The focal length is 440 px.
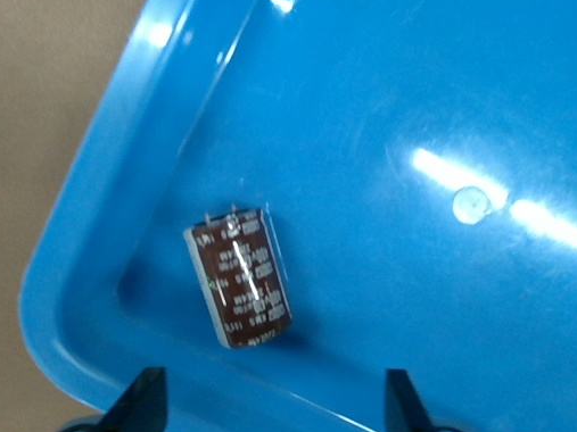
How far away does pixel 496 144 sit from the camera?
0.174 meters

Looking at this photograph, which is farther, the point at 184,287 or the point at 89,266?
the point at 184,287

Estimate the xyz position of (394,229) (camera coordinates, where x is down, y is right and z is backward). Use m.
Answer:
(0.005, 0.043, -0.178)

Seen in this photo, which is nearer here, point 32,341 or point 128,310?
point 32,341

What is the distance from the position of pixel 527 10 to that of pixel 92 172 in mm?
170

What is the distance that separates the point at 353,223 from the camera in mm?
178

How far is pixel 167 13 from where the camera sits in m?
0.142

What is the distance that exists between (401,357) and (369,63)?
12.2 centimetres

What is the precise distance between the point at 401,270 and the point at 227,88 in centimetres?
10.0

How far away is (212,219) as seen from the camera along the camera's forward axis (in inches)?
6.63

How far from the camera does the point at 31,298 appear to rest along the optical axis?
0.154m

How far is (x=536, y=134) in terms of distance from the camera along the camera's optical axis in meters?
0.173

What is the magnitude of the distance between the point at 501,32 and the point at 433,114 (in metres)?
0.040

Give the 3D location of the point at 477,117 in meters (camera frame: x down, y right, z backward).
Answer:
(-0.039, 0.075, -0.172)

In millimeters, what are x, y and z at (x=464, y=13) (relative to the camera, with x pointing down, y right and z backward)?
(-78, 68, -168)

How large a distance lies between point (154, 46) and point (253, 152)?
52mm

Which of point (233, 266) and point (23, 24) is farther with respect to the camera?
point (23, 24)

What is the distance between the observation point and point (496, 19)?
0.553 ft

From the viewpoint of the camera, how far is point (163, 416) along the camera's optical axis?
150 mm

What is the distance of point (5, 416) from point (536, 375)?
235 mm

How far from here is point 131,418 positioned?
12.3 cm
